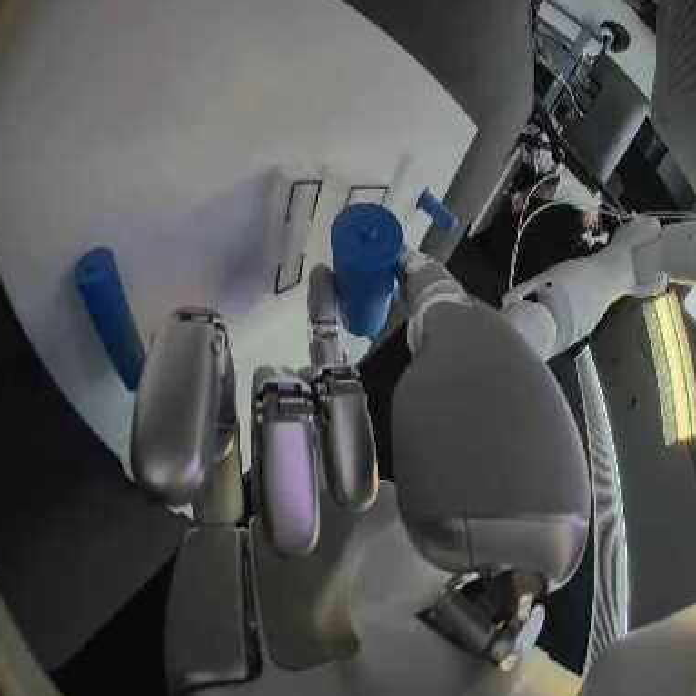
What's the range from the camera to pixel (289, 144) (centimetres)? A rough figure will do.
around 9 cm
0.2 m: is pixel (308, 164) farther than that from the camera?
no
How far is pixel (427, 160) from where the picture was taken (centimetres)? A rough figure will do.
around 19 cm
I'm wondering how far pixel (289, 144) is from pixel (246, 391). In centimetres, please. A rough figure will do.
around 15 cm
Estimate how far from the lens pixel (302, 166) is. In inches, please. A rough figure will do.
around 4 in
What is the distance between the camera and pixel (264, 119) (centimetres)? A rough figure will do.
around 8 cm
